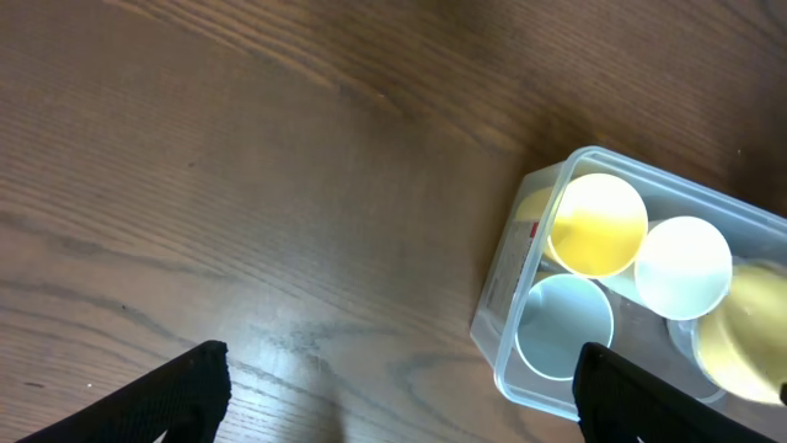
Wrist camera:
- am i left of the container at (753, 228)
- yes
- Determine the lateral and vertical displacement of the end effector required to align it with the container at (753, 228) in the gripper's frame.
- 28.0 centimeters to the right and 6.7 centimeters down
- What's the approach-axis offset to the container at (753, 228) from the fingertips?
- 20.7 centimeters
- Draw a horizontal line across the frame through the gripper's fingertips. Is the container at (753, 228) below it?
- no
